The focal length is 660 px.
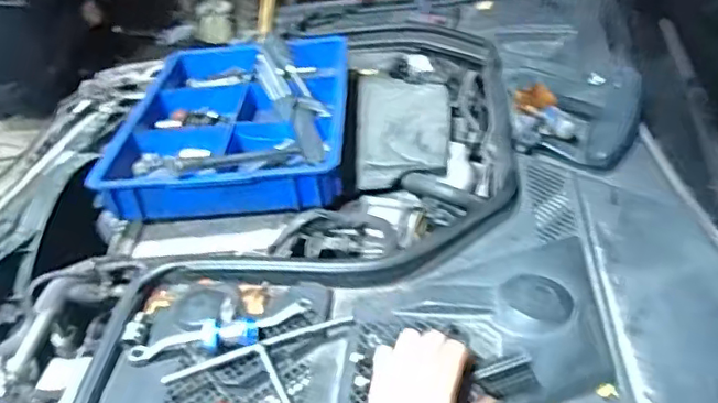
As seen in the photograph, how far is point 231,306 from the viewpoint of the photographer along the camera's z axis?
27.38 inches

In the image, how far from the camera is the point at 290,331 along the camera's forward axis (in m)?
0.677

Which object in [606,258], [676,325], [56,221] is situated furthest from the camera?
[56,221]

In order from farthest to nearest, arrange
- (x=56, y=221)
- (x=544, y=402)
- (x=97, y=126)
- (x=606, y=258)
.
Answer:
(x=97, y=126)
(x=56, y=221)
(x=606, y=258)
(x=544, y=402)

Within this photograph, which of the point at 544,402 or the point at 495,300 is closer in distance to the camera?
the point at 544,402

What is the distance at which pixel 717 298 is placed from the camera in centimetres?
67.4

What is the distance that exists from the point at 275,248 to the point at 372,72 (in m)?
0.523

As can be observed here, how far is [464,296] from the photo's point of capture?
69.2 centimetres

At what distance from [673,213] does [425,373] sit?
1.391 ft

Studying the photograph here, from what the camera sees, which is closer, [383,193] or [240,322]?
[240,322]

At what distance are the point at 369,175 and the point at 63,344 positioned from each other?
0.464 meters

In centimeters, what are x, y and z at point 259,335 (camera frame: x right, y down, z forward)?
(-10.2, 13.6, 66.8)

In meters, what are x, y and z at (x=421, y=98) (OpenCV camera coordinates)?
(0.103, -0.171, 1.086)

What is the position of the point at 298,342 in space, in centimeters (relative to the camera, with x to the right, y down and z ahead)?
(-6.2, 14.5, 67.2)

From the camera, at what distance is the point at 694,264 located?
28.01 inches

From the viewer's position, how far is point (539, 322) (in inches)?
25.73

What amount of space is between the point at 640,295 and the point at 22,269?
93.4cm

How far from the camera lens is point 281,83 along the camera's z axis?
42.74 inches

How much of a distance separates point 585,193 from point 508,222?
12.1cm

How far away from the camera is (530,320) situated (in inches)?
25.79

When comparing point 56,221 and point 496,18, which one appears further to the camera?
point 496,18

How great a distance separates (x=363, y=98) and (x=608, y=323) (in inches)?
24.11

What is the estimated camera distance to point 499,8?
1.559 m
